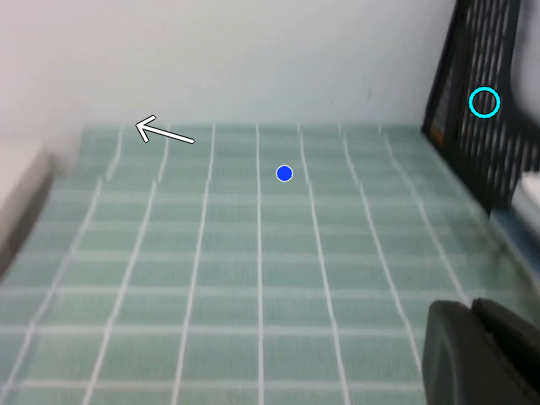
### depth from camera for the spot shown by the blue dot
~53.6 cm

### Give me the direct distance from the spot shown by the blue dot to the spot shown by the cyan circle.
~20.5 cm

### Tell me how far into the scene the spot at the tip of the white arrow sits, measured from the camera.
~60.5 cm

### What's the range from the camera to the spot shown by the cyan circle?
~49.7 cm

